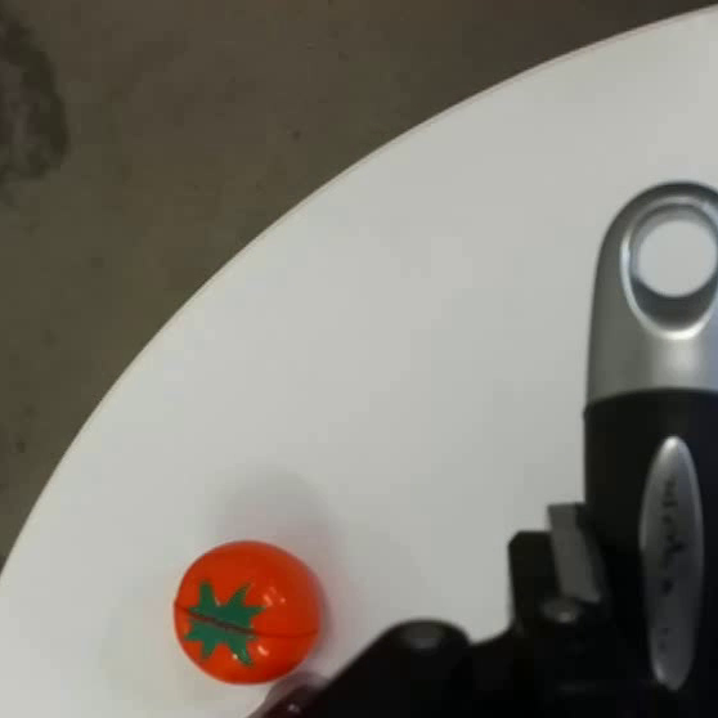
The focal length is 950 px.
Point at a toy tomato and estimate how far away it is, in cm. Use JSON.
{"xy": [250, 596], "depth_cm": 37.9}
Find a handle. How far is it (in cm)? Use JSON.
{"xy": [678, 420], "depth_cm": 14.8}
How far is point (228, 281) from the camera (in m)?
0.408
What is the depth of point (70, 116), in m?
1.350
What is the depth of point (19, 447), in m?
1.406
